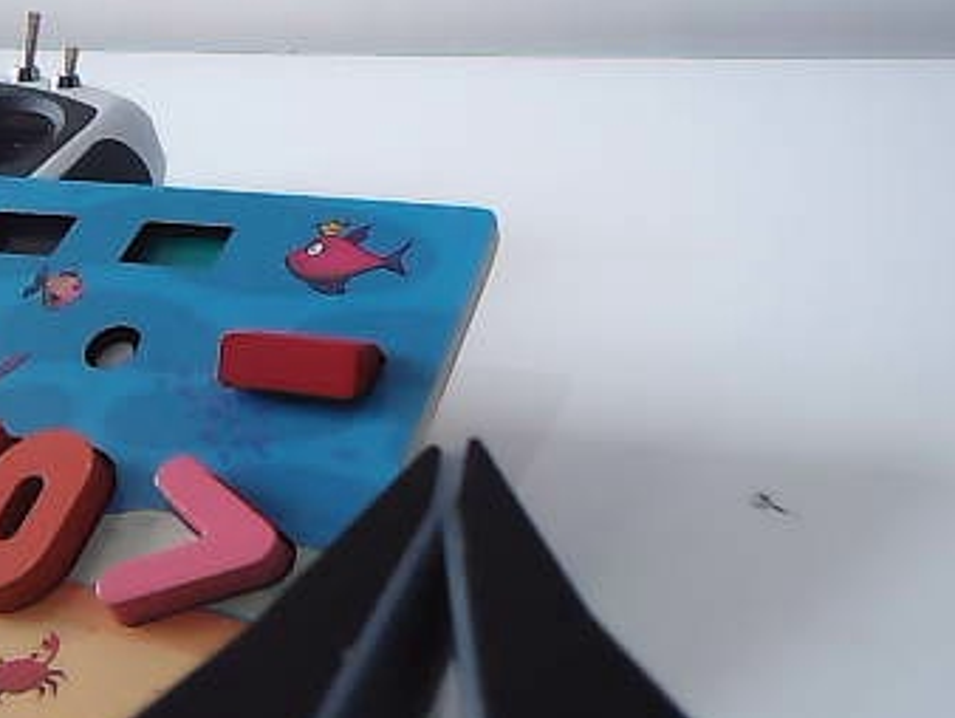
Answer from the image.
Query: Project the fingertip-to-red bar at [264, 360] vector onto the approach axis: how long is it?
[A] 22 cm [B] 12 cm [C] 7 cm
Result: B
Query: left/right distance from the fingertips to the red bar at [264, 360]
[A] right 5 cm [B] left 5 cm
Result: B
